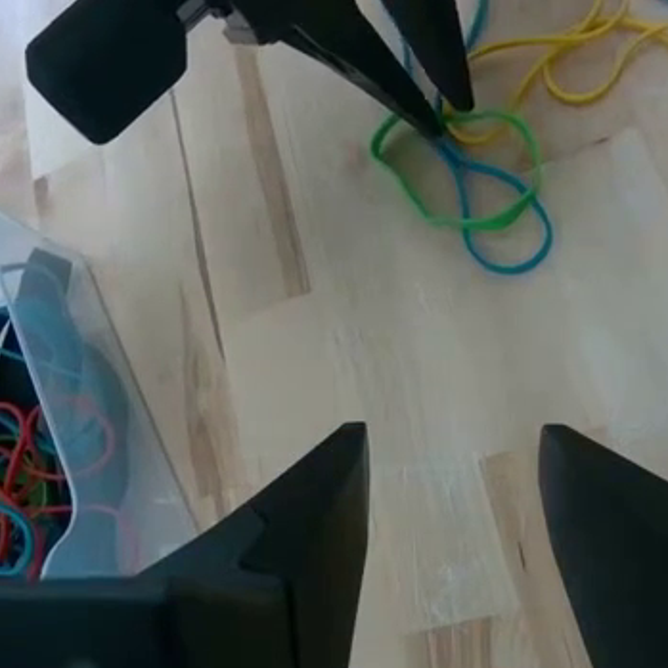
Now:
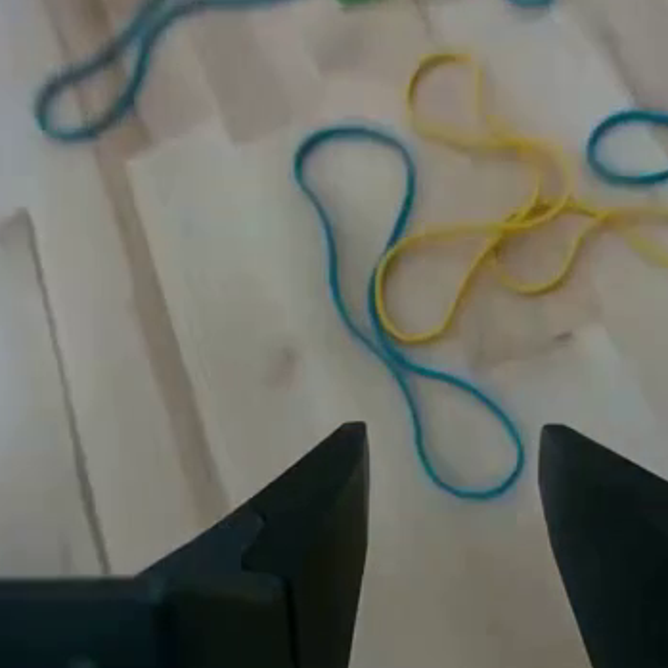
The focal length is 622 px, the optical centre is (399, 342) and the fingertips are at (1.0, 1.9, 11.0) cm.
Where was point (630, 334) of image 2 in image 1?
[663, 138]
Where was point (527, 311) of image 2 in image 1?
[572, 117]
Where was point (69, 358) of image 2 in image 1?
[190, 149]
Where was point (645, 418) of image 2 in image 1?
[665, 217]
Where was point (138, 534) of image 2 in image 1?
[244, 294]
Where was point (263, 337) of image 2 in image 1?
[343, 139]
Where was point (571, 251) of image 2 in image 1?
[618, 64]
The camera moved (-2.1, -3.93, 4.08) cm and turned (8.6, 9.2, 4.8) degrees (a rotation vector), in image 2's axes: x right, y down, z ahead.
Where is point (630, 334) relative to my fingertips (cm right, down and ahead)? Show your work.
In image 1: (663, 138)
Lens distortion: small
Corrected for the turn = (663, 138) rotated by (-8.6, -9.2, -4.8) degrees = (532, 229)
Shift in y = 229 - 334 = -105 px
Pixels from centre = 229 - 342 = -113 px
Depth = (focal length * move down - pixels from centre * move ahead) / shift = (622 * (-3.93) - (-113) * 4.08) / (-105) = (-2444.46 - (-461.04)) / (-105) = -1983.42 / (-105) = 18.9 cm
Right of the camera = (x - centre x) * depth / focal length = (630 - 399) * 18.9 / 622 = 7.0 cm
Down from the camera = (y - centre y) * depth / focal length = (334 - 342) * 18.9 / 622 = -0.2 cm
From the fingertips = (right, down, depth) - fingertips = (7.0, -0.2, 18.9) - (1.0, 1.9, 11.0) = (6.0, -2.1, 7.9) cm
Between the fingers? no
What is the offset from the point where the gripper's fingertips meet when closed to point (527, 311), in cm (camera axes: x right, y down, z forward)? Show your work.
In image 1: (572, 117)
Lens distortion: small
Corrected for the turn = (572, 117) rotated by (-8.6, -9.2, -4.8) degrees = (449, 214)
Shift in y = 214 - 311 = -97 px
Pixels from centre = 214 - 342 = -128 px
Depth = (focal length * move down - pixels from centre * move ahead) / shift = (622 * (-3.93) - (-128) * 4.08) / (-97) = (-2444.46 - (-522.24)) / (-97) = -1922.22 / (-97) = 19.8 cm
Right of the camera = (x - centre x) * depth / focal length = (527 - 399) * 19.8 / 622 = 4.1 cm
Down from the camera = (y - centre y) * depth / focal length = (311 - 342) * 19.8 / 622 = -1.0 cm
From the fingertips = (right, down, depth) - fingertips = (4.1, -1.0, 19.8) - (1.0, 1.9, 11.0) = (3.1, -2.9, 8.8) cm
Between the fingers? no
